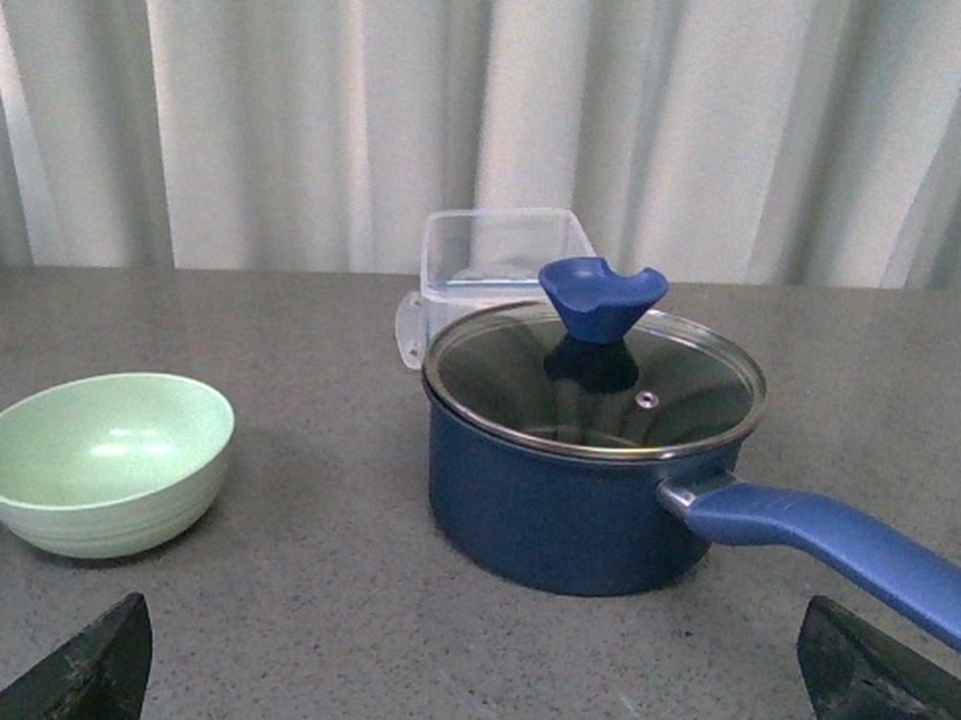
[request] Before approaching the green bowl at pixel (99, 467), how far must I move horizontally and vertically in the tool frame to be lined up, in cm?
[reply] To line the gripper up with the green bowl at pixel (99, 467) in its own frame, it should move 18.2 centimetres left and 17.4 centimetres down.
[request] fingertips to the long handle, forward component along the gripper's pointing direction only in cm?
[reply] About 10.5 centimetres.
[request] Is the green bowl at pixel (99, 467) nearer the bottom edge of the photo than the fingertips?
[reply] No.
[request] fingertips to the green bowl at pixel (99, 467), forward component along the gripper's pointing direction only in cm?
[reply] About 31.1 centimetres.
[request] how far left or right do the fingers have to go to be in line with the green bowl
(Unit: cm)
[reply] 18.2 centimetres left to line up with the green bowl.
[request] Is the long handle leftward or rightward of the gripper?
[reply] I'm going with right.
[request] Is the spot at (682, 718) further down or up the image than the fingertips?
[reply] The spot at (682, 718) is further down in the image.
